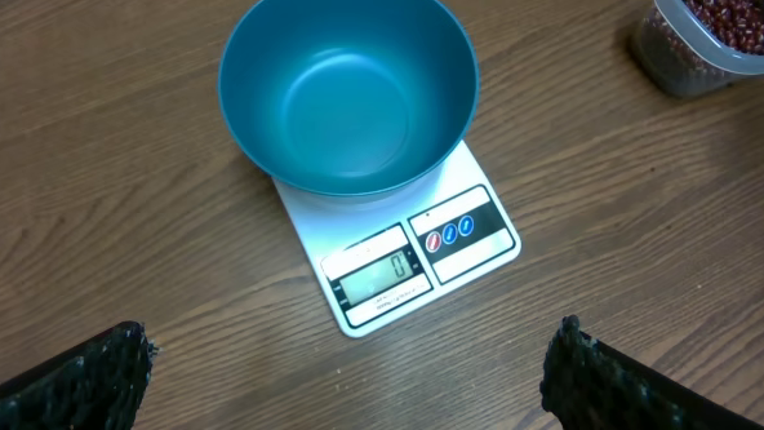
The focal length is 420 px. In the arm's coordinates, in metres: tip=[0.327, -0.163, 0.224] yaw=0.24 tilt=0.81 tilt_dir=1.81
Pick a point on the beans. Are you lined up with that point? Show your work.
Beans: at (729, 9)
Spot straight below the gripper: (350, 352)
Gap right in the image ≈ 0.306 m
Gap up in the image ≈ 0.265 m
Image right, in the arm's axes = (cos(yaw), sin(yaw)) = (cos(0.24), sin(0.24)) = (0.971, 0.238)
Image up, in the arm's axes = (-sin(yaw), cos(yaw)) = (-0.238, 0.971)
Move = gap right × image right + gap up × image up = 0.306 × (0.971, 0.238) + 0.265 × (-0.238, 0.971) = (0.234, 0.330) m
Goal = tip + move = (0.327, -0.163) + (0.234, 0.330) = (0.561, 0.167) m
Distance to move = √(0.234² + 0.330²) = 0.405 m
Lined up (within 0.02 m)? 0.405 ≥ 0.02, so no
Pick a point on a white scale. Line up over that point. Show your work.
White scale: at (411, 265)
Spot straight below the gripper: (350, 352)
Gap right in the image ≈ 0.044 m
Gap up in the image ≈ 0.062 m
Image right, in the arm's axes = (cos(yaw), sin(yaw)) = (cos(0.24), sin(0.24)) = (0.971, 0.238)
Image up, in the arm's axes = (-sin(yaw), cos(yaw)) = (-0.238, 0.971)
Move = gap right × image right + gap up × image up = 0.044 × (0.971, 0.238) + 0.062 × (-0.238, 0.971) = (0.028, 0.071) m
Goal = tip + move = (0.327, -0.163) + (0.028, 0.071) = (0.355, -0.092) m
Distance to move = √(0.028² + 0.071²) = 0.076 m
Already lined up (within 0.02 m)? 0.076 ≥ 0.02, so no
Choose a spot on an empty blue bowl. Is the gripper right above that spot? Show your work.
Empty blue bowl: at (346, 83)
Spot straight below the gripper: (350, 352)
Gap right in the image ≈ -0.007 m
Gap up in the image ≈ 0.203 m
Image right, in the arm's axes = (cos(yaw), sin(yaw)) = (cos(0.24), sin(0.24)) = (0.971, 0.238)
Image up, in the arm's axes = (-sin(yaw), cos(yaw)) = (-0.238, 0.971)
Move = gap right × image right + gap up × image up = -0.007 × (0.971, 0.238) + 0.203 × (-0.238, 0.971) = (-0.055, 0.195) m
Goal = tip + move = (0.327, -0.163) + (-0.055, 0.195) = (0.272, 0.032) m
Distance to move = √((-0.055)² + 0.195²) = 0.203 m
Lined up (within 0.02 m)? 0.203 ≥ 0.02, so no
